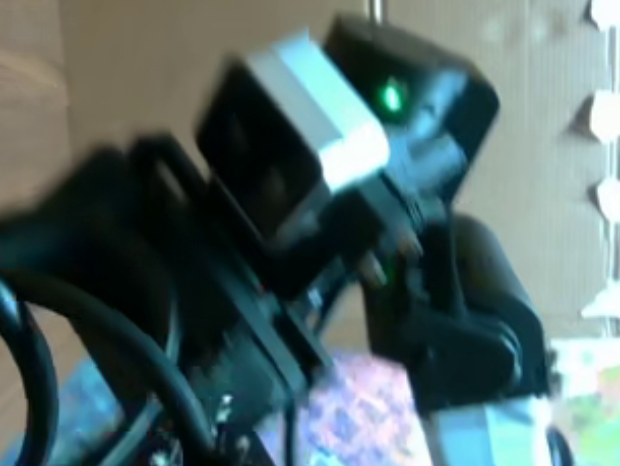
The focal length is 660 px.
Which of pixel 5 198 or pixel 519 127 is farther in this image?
pixel 519 127

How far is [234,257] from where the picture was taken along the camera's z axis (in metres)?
0.21

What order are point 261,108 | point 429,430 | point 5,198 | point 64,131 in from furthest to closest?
point 64,131 > point 5,198 > point 429,430 > point 261,108

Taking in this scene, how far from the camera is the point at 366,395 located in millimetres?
1010

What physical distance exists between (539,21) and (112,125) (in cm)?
59.5

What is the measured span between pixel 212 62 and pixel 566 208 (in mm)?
529

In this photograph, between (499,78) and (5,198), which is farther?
(499,78)

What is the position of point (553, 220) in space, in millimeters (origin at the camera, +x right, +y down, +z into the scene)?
(332, -18, 970)

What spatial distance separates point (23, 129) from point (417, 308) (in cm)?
63.2

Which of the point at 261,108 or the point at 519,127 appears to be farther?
the point at 519,127

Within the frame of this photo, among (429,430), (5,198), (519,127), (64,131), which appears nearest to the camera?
(429,430)

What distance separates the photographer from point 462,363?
28.7cm

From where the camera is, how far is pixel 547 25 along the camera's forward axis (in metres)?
0.91

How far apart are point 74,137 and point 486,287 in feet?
2.54

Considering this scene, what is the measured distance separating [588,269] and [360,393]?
36.4 centimetres

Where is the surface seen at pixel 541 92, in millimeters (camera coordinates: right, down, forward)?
(306, -189, 931)

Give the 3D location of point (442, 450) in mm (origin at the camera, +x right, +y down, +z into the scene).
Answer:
(62, 104, 332)

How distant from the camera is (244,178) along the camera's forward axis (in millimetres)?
189

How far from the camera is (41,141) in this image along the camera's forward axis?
0.81 meters

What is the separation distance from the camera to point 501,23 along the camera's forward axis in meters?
0.91

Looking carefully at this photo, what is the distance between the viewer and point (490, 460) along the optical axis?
33.4 centimetres

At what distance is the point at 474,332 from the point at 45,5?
768 mm

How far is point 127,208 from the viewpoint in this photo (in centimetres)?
19.7
